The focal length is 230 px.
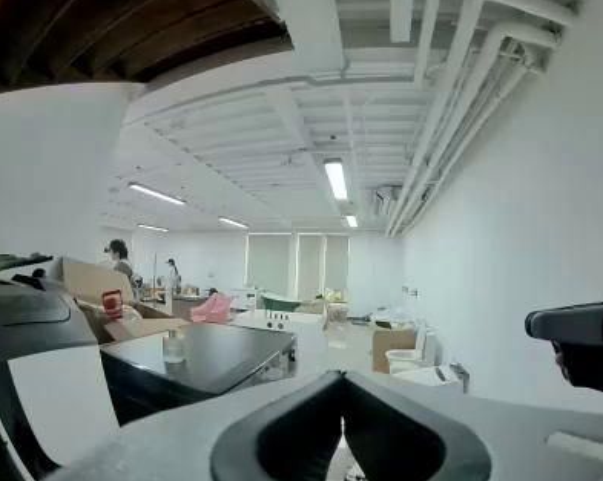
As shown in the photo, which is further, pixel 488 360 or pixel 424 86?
pixel 424 86

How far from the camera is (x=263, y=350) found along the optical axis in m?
0.786

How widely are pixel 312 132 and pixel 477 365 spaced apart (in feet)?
9.133

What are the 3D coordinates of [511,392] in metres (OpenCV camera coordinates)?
(1.279, 0.950, 0.902)

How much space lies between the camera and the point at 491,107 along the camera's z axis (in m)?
1.102

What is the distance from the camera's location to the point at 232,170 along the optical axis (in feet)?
11.864

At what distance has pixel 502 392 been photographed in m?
0.996

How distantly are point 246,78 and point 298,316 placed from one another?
3578mm

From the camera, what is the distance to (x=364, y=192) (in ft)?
13.081

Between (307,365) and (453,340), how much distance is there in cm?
209.6

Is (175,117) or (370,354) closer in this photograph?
(175,117)

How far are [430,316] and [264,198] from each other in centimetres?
391.1

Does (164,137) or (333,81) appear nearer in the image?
(333,81)

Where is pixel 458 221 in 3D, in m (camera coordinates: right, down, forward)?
(1.656, -0.232, 2.134)

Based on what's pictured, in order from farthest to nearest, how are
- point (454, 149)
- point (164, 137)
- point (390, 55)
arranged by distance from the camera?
point (164, 137) → point (454, 149) → point (390, 55)

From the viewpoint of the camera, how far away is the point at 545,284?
794 millimetres

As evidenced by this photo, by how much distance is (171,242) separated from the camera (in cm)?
580.9

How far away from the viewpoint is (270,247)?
564.2 centimetres

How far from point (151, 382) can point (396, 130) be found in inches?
104.90

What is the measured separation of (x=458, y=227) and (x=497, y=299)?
1.058m

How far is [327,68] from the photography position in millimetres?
1294

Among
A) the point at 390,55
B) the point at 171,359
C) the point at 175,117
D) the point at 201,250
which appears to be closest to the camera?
the point at 171,359

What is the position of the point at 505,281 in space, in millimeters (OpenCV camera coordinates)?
(1369, 259, 1190)
